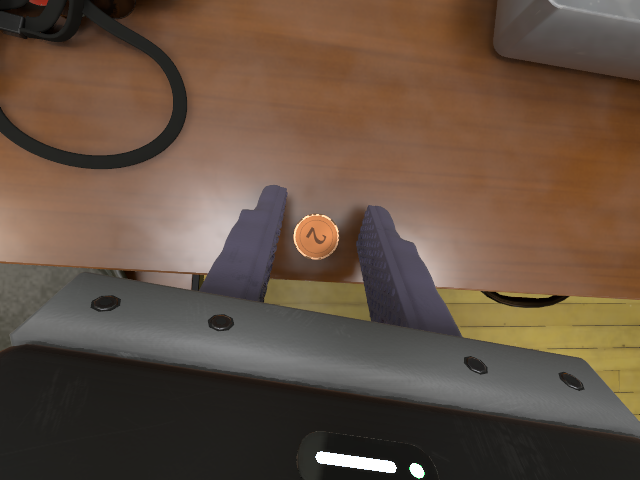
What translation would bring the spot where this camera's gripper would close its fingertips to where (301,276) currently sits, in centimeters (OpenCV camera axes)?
(-1.1, 3.1, 0.8)

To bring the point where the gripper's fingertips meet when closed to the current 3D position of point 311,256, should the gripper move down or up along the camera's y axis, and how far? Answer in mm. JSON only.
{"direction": "down", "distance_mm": 20}

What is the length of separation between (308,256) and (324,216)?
23mm

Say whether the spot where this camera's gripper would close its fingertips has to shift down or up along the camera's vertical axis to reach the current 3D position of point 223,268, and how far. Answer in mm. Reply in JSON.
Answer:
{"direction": "down", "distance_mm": 19}

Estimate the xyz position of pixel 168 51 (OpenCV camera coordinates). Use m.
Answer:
(-0.078, -0.097, 0.188)

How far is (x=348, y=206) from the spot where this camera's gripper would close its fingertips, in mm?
19

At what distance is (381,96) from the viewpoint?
0.199 m

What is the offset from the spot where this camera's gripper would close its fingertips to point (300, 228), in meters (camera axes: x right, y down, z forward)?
(-0.012, 0.005, 0.006)

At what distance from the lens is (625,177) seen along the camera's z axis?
0.695 ft

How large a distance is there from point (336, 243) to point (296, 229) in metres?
0.022

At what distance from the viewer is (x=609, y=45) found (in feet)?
0.577

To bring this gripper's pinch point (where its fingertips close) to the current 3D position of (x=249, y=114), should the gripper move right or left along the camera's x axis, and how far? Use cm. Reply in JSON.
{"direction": "left", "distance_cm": 3.9}

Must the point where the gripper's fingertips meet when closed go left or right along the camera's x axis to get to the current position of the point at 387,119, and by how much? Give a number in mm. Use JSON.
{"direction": "right", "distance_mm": 35}

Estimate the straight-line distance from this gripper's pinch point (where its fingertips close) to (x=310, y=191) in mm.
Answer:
18

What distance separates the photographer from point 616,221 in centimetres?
21.1

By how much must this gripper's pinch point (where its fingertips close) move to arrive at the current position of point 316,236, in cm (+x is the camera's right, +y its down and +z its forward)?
(-0.3, 0.9, 0.7)

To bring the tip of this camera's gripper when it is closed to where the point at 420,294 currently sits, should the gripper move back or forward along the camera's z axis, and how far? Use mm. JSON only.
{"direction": "back", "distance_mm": 73}

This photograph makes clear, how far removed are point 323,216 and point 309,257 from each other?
23mm

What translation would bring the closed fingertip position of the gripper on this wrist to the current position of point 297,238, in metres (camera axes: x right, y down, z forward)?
(-0.013, 0.011, 0.006)

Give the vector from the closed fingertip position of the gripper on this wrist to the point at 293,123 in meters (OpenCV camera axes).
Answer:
(-0.016, -0.051, 0.009)
